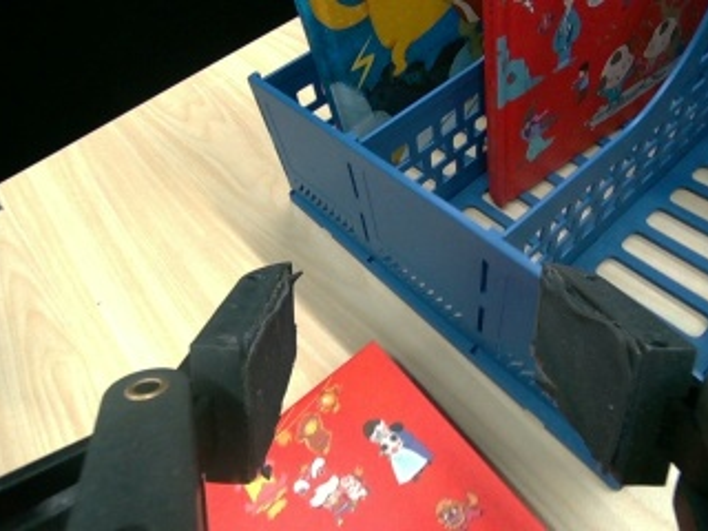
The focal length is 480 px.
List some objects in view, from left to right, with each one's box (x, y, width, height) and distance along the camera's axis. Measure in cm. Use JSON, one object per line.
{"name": "red illustrated book", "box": [206, 343, 338, 188], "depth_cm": 20.3}
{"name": "blue illustrated book", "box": [294, 0, 188, 135], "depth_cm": 26.9}

